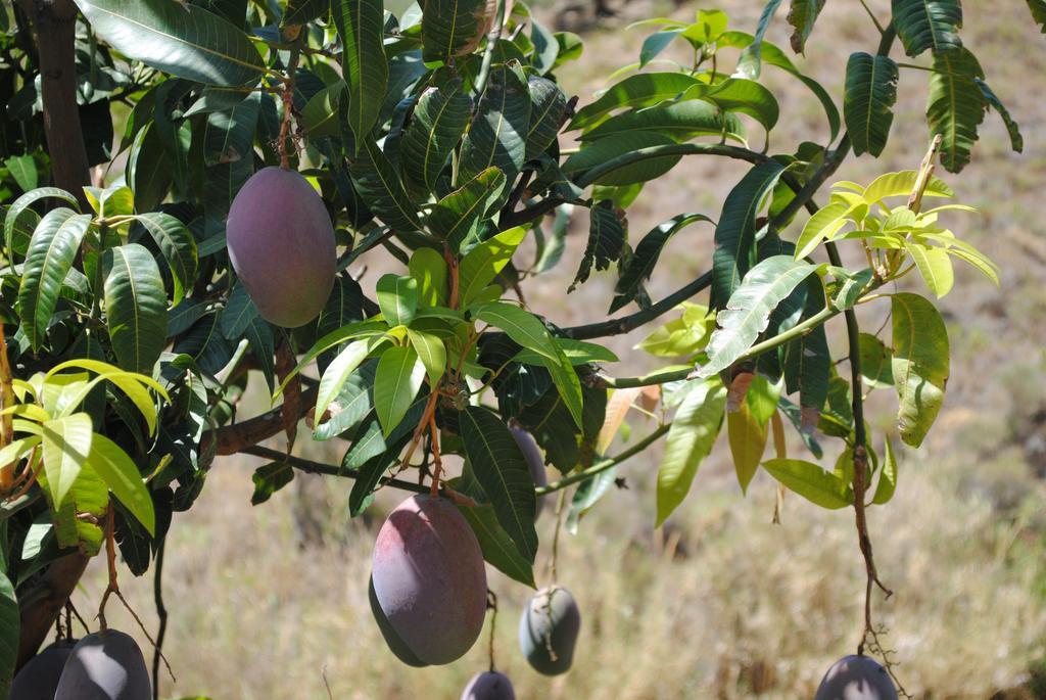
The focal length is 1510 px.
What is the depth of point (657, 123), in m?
1.237
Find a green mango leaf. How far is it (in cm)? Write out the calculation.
Position in the image: (672, 123)
Edges: (580, 137), (740, 121)
Span in pixels = √((740 - 580)² + (137 - 121)²) = 161 px
True span ≈ 13.2 cm
Distance = focal length × true span / span in pixels = 1510 × 13.2 / 161 = 123.8 cm
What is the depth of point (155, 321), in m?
1.033
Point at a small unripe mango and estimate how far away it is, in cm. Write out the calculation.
Position in the image: (428, 582)
Edges: (420, 495), (434, 664)
Span in pixels = √((434 - 420)² + (664 - 495)²) = 170 px
True span ≈ 11.9 cm
Distance = focal length × true span / span in pixels = 1510 × 11.9 / 170 = 105.7 cm
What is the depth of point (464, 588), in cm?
105.5
